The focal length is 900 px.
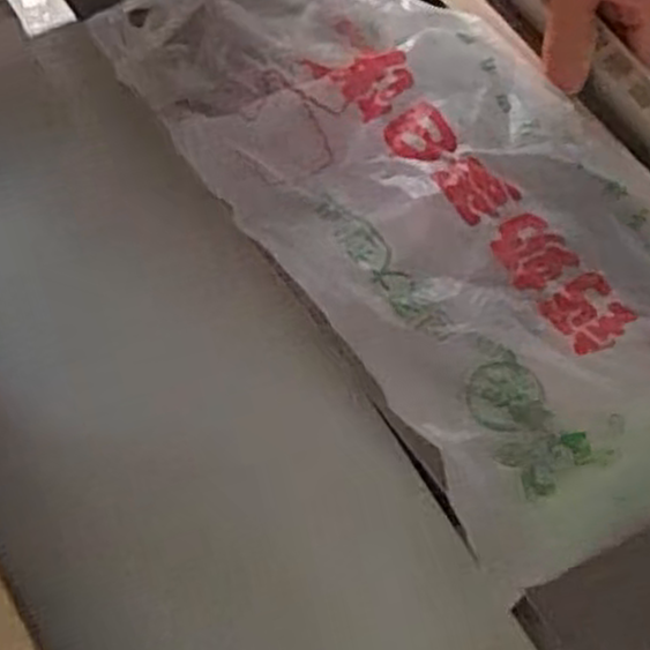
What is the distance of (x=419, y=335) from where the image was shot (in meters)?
0.393

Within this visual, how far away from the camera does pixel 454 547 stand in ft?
1.436

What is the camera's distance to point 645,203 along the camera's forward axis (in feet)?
1.379

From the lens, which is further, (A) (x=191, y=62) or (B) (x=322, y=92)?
(A) (x=191, y=62)

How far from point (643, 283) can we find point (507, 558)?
5.42 inches

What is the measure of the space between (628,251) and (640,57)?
0.117 m

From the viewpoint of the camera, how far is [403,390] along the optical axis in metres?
0.396

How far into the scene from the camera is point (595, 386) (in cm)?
37.7

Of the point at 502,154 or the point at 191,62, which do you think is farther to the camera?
the point at 191,62

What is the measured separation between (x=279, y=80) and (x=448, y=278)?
0.494 feet

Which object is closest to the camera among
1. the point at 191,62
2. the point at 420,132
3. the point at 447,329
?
the point at 447,329

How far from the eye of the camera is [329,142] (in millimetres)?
432

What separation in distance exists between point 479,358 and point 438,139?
0.366 ft

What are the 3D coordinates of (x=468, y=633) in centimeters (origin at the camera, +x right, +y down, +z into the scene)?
(6.9, 14.8, 42.1)

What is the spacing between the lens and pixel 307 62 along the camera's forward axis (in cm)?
46.2

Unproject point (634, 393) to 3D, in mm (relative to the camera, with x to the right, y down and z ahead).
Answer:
(132, 29, 376)

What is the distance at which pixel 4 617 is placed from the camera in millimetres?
382

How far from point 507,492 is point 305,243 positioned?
14.5 centimetres

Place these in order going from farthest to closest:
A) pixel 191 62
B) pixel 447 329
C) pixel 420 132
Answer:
pixel 191 62, pixel 420 132, pixel 447 329

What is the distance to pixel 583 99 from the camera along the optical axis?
0.469 metres

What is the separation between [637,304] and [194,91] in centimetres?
24.8

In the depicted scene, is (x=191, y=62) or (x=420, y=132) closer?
(x=420, y=132)

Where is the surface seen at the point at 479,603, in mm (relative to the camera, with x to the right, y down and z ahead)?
(76, 136, 428)
